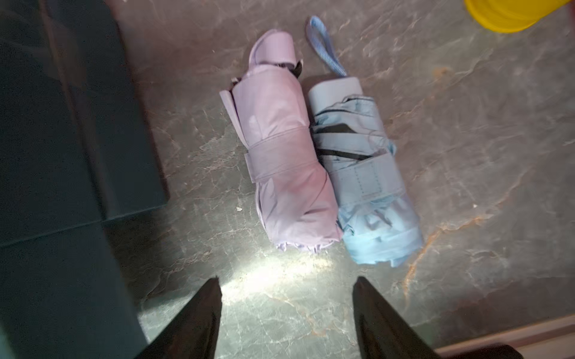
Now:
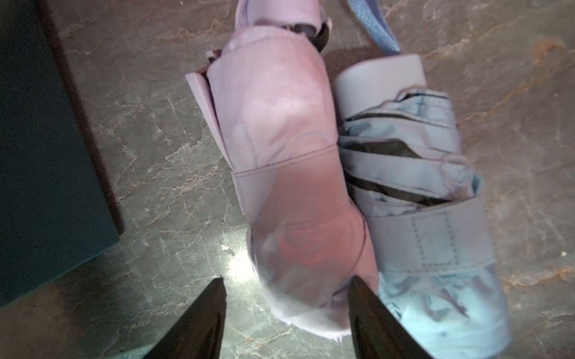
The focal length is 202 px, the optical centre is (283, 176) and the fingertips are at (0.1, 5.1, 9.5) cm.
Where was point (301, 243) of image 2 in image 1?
[288, 181]
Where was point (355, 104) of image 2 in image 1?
[319, 106]
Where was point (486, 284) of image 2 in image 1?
[401, 207]
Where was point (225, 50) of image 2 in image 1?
[244, 77]
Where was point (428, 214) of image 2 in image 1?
[362, 164]
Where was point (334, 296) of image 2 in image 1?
[309, 214]
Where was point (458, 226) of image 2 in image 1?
[379, 169]
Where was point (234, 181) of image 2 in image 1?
[246, 160]
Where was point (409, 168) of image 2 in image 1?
[351, 139]
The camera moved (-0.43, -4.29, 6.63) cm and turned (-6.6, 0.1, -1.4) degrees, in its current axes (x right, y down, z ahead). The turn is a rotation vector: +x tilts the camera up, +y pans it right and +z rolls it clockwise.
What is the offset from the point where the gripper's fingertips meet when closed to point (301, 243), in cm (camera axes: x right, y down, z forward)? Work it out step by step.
Same point in image 1: (288, 181)
Lens distortion: small
Without the rotation = (288, 181) rotated by (6.6, -0.1, 1.4) degrees = (288, 158)
Shift in y = 158 - 243 = -85 px
Pixels from centre = 158 - 176 = -18 px
Depth = (focal length * move down - pixels from centre * move ahead) / shift = (202 * (-4.29) - (-18) * 6.63) / (-85) = (-866.58 - (-119.34)) / (-85) = -747.24 / (-85) = 8.8 cm
Right of the camera: about 0.8 cm
Down from the camera: about 2.7 cm
From the fingertips = (right, down, depth) - fingertips = (0.8, 2.7, 8.8) - (0.1, 5.1, 9.5) = (0.7, -2.4, -0.7) cm
If I closed now, would that point be between the fingertips? no
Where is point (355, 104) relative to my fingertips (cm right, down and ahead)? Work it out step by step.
Same point in image 1: (319, 106)
Lens distortion: small
Without the rotation = (319, 106) rotated by (6.6, -0.1, 1.4) degrees = (322, 80)
Shift in x = 322 - 355 = -33 px
Pixels from centre = 322 - 283 = 39 px
Depth = (focal length * move right - pixels from centre * move ahead) / shift = (202 * (-0.43) - 39 * 6.63) / (-33) = (-86.86 - 258.57) / (-33) = -345.43 / (-33) = 10.5 cm
Right of the camera: about 3.7 cm
Down from the camera: about -3.5 cm
From the fingertips = (right, down, depth) - fingertips = (3.7, -3.5, 10.5) - (0.1, 5.1, 9.5) = (3.6, -8.6, 1.0) cm
If I closed now, would that point be between the fingertips? no
